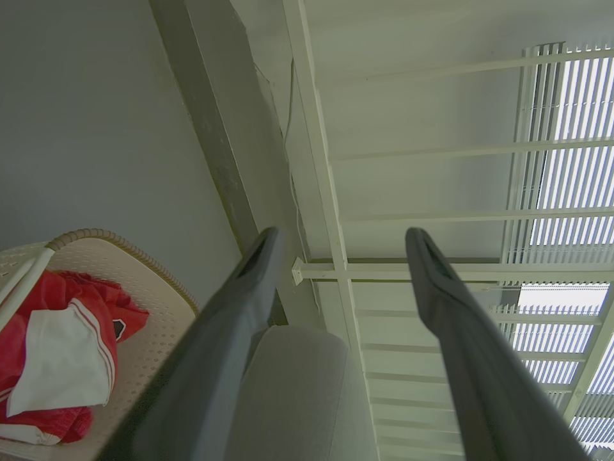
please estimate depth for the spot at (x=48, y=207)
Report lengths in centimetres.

The depth is 44.1 cm.

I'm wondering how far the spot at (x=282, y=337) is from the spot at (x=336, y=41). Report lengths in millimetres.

Around 778 mm, point to point.

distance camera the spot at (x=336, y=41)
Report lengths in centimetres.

It's 80.9 cm away.

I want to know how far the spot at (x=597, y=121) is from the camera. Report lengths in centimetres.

It's 69.1 cm away.

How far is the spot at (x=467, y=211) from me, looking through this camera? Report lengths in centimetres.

Roughly 92.6 cm.

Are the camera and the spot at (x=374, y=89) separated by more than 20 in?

Yes.

